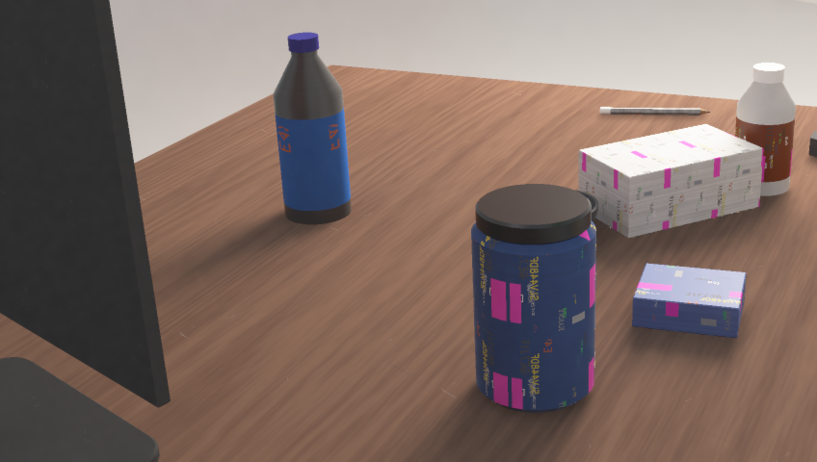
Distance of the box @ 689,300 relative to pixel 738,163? Looks like 258mm.
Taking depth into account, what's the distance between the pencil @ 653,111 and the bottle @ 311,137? Best guess: 504mm.
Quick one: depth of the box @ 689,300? Looks like 926mm.
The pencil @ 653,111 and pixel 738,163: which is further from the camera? I'd go with the pencil @ 653,111.
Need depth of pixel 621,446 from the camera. Roughly 792mm.
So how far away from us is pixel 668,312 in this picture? I'd say 931mm.
